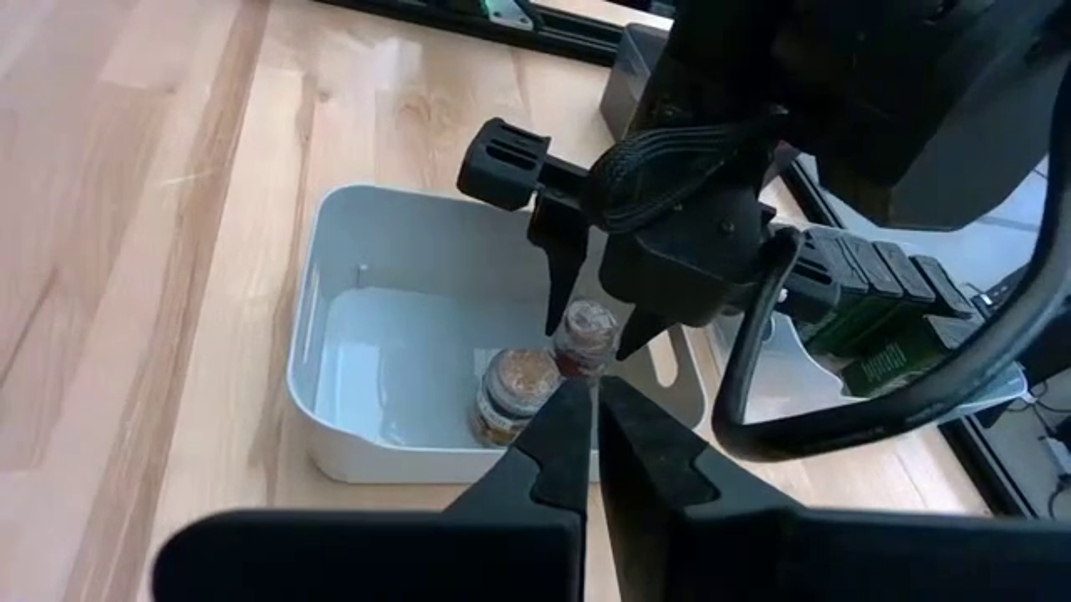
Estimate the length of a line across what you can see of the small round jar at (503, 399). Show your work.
Real span ≈ 6.1 cm
Edge pixels: (474, 434), (543, 352)
Apparent span = √((543 - 474)² + (434 - 352)²) = 107 px
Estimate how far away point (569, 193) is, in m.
0.247
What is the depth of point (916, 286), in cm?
38.9
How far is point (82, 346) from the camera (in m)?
0.267
